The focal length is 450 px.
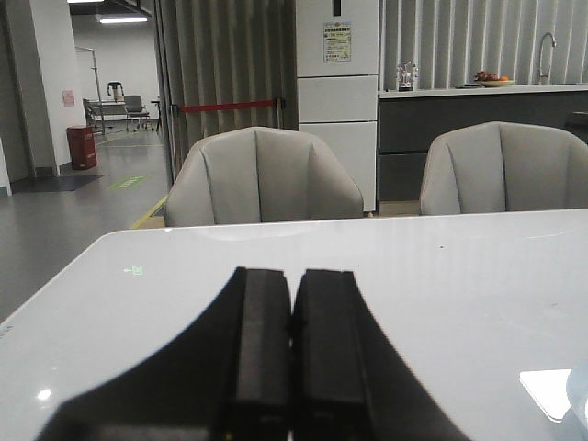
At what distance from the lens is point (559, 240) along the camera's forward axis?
0.758 metres

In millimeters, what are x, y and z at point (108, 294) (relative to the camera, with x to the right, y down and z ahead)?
(-260, 132, 635)

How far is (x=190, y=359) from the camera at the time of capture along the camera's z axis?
0.248 ft

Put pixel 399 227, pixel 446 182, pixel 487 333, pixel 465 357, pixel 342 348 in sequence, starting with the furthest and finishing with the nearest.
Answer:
1. pixel 446 182
2. pixel 399 227
3. pixel 487 333
4. pixel 465 357
5. pixel 342 348

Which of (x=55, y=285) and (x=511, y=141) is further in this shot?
(x=511, y=141)

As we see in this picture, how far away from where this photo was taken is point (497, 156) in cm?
110.0

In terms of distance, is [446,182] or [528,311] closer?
[528,311]

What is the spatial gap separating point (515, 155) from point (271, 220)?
2.037ft

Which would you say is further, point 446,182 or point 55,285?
point 446,182

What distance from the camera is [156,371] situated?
0.071 meters

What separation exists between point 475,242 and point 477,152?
1.304 ft

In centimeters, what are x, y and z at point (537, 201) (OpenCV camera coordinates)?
(57.2, 0.4, 107.3)

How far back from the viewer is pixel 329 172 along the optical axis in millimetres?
1129

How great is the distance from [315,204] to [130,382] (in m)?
1.077

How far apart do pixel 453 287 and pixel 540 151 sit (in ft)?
2.088

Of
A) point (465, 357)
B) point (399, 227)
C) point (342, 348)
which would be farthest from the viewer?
point (399, 227)

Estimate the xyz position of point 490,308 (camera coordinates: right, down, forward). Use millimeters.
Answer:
(237, 131, 550)

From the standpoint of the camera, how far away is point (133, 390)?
0.066 m

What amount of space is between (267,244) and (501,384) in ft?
1.495

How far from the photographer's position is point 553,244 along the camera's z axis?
2.431ft

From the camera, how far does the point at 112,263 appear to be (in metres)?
0.748

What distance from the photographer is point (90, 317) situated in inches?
22.65

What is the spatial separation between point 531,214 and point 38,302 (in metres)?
0.875
